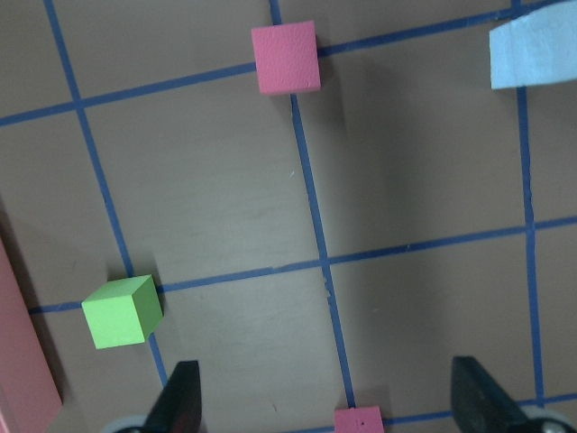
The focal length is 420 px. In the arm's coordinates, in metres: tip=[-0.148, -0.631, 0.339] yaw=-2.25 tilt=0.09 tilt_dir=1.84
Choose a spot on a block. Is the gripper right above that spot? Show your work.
Block: pixel (285, 49)
Spot straight below the gripper: (318, 213)
Offset right in the picture ≈ -0.030 m
Offset up in the picture ≈ 0.170 m
Picture right, in the arm's axes = (cos(yaw), sin(yaw)) = (cos(-2.25), sin(-2.25)) = (-0.628, -0.778)
Picture up, in the arm's axes = (-sin(yaw), cos(yaw)) = (0.778, -0.628)
Move = offset right × picture right + offset up × picture up = -0.030 × (-0.628, -0.778) + 0.170 × (0.778, -0.628) = (0.151, -0.083) m
Goal = tip + move = (-0.148, -0.631) + (0.151, -0.083) = (0.003, -0.714) m
Distance to move = √(0.151² + (-0.083)²) = 0.172 m
Lined up (within 0.02 m)? 0.172 ≥ 0.02, so no
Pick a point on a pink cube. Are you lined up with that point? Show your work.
Pink cube: pixel (363, 419)
Spot straight below the gripper: (318, 213)
Offset right in the picture ≈ 0.053 m
Offset up in the picture ≈ -0.266 m
Picture right, in the arm's axes = (cos(yaw), sin(yaw)) = (cos(-2.25), sin(-2.25)) = (-0.628, -0.778)
Picture up, in the arm's axes = (-sin(yaw), cos(yaw)) = (0.778, -0.628)
Move = offset right × picture right + offset up × picture up = 0.053 × (-0.628, -0.778) + (-0.266) × (0.778, -0.628) = (-0.240, 0.126) m
Goal = tip + move = (-0.148, -0.631) + (-0.240, 0.126) = (-0.388, -0.505) m
Distance to move = √((-0.240)² + 0.126²) = 0.271 m
Lined up (within 0.02 m)? 0.271 ≥ 0.02, so no
